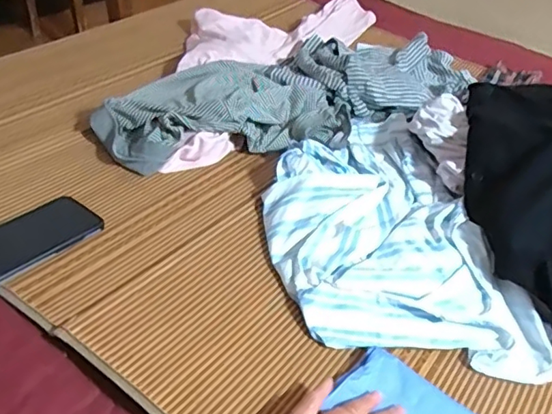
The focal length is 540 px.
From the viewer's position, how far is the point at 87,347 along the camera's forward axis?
0.513 metres

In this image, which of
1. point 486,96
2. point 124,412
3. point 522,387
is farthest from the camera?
point 486,96

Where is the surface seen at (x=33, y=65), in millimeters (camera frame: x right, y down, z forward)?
(-405, -237, 928)

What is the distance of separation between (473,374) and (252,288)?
9.88 inches

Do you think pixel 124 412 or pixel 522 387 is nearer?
pixel 124 412

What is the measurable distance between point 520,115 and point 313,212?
32.0 centimetres

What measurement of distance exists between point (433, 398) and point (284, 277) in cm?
20.4

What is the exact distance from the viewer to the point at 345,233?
2.125 feet

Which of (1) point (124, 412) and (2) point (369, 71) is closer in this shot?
(1) point (124, 412)

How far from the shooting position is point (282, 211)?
0.675 meters

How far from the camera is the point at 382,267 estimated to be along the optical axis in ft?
1.972

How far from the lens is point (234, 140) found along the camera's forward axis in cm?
80.0

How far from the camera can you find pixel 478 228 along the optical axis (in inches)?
25.13

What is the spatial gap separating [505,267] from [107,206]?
1.585 ft

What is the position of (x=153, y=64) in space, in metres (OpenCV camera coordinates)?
(-0.220, -0.256, 0.985)

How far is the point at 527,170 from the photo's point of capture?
2.055 feet

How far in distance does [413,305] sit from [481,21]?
1.078 metres

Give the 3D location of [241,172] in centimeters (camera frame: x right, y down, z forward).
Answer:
(-4.8, -4.8, 77.2)

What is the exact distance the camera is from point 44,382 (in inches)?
19.66

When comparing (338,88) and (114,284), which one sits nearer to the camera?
(114,284)

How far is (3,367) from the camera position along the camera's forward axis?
50.1cm

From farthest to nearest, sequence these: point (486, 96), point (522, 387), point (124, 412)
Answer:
point (486, 96) > point (522, 387) > point (124, 412)

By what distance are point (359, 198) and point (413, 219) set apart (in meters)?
0.074
